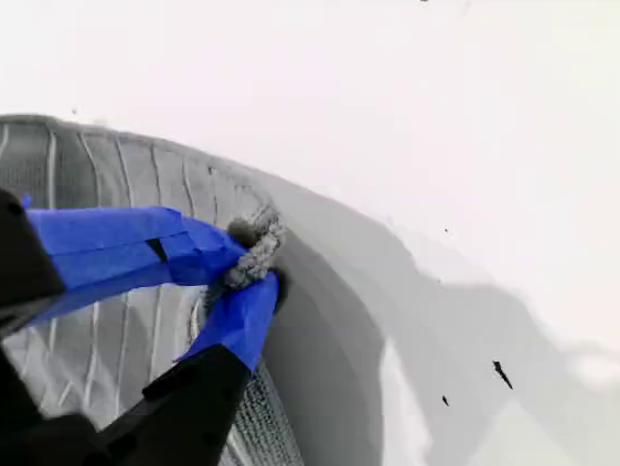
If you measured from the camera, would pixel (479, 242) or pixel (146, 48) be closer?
pixel (479, 242)

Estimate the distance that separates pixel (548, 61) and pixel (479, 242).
59 mm

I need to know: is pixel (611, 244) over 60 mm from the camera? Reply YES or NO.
YES

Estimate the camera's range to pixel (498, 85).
157 mm

